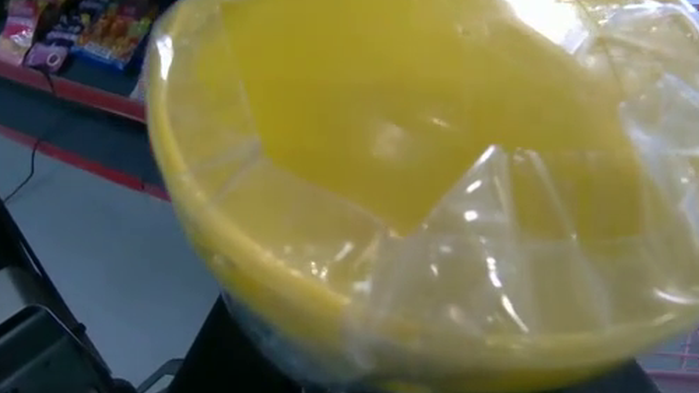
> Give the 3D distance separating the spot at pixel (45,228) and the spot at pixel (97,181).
0.20 metres
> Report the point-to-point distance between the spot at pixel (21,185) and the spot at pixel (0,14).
0.60 metres
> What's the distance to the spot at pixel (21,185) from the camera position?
1.47 metres
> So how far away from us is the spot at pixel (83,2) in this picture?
1.04 metres
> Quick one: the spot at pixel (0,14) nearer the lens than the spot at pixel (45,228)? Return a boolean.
true
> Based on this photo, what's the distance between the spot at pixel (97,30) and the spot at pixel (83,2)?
0.14 metres
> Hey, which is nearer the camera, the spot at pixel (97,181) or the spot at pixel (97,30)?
the spot at pixel (97,30)
